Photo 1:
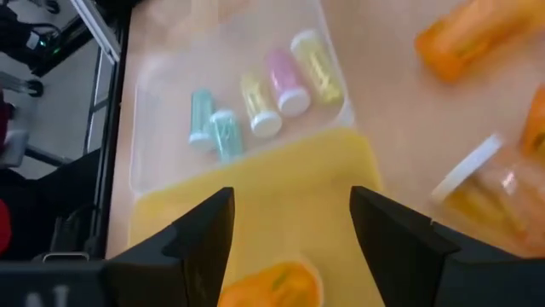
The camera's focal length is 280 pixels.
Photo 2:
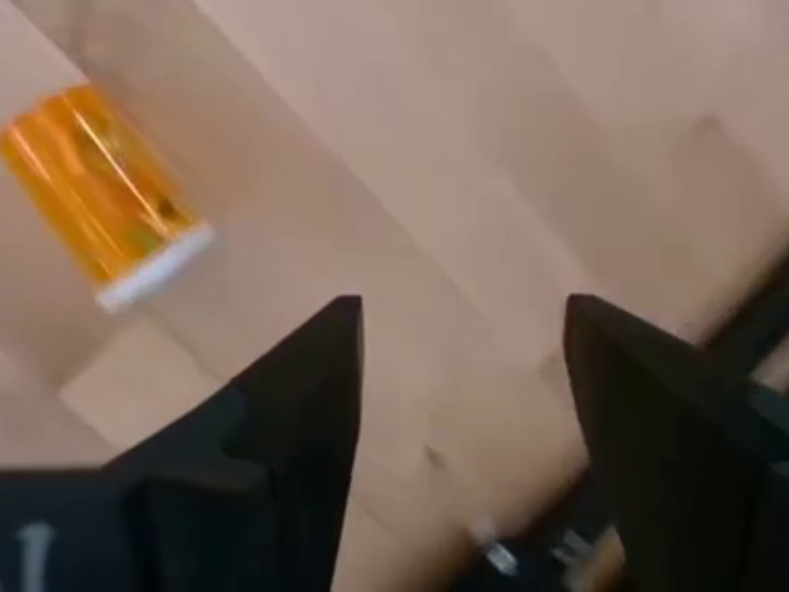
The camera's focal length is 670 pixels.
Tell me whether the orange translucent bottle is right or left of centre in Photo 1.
Right.
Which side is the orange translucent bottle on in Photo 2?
Left.
